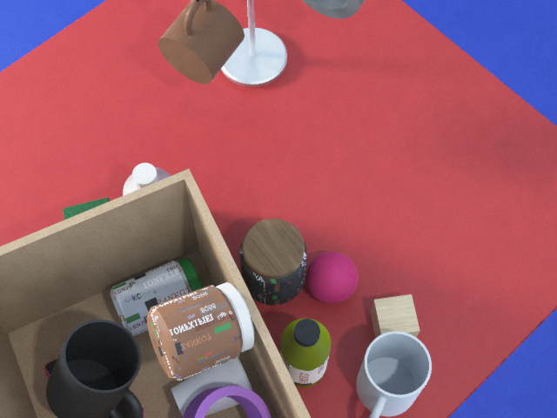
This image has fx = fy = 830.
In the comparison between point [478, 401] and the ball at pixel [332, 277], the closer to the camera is the ball at pixel [332, 277].
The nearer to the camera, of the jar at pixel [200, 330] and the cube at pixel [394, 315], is the jar.
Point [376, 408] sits 97.7cm from the camera.
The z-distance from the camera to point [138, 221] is 100.6cm.
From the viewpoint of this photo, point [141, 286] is 106.7cm away.
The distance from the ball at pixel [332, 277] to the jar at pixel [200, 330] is 26.0cm.
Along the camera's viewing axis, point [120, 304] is 105.5cm out.
